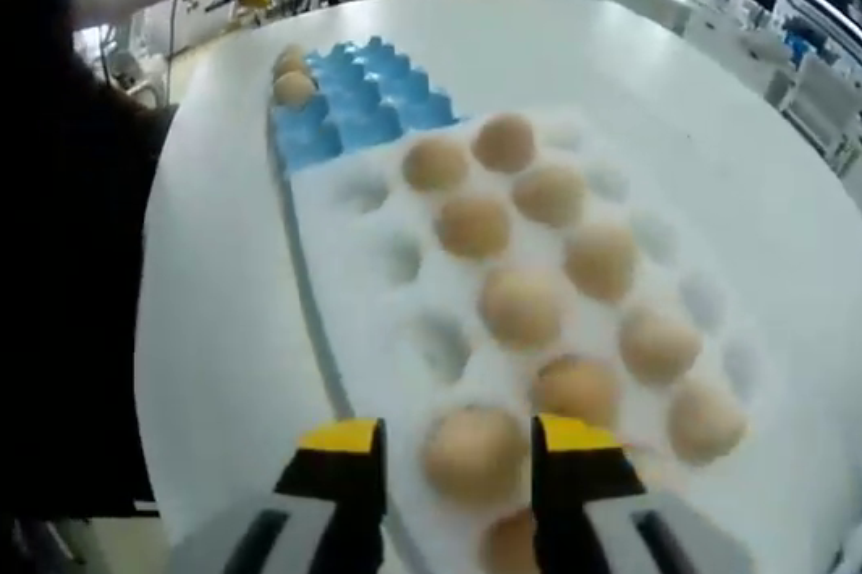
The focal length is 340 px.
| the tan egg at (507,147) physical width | 3.9 cm |
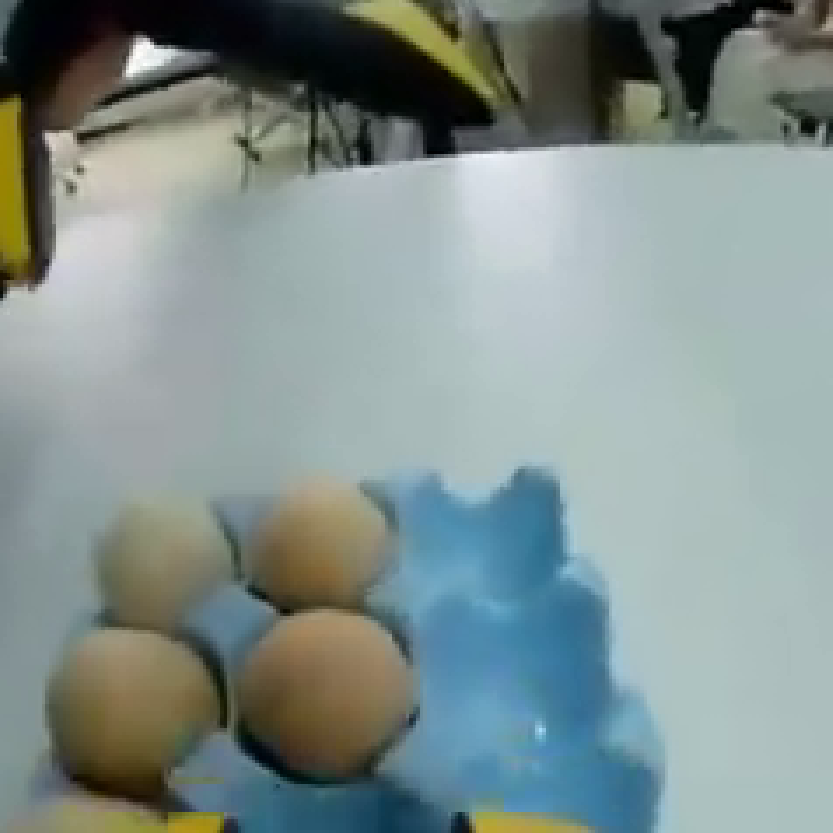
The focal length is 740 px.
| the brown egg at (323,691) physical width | 3.7 cm |
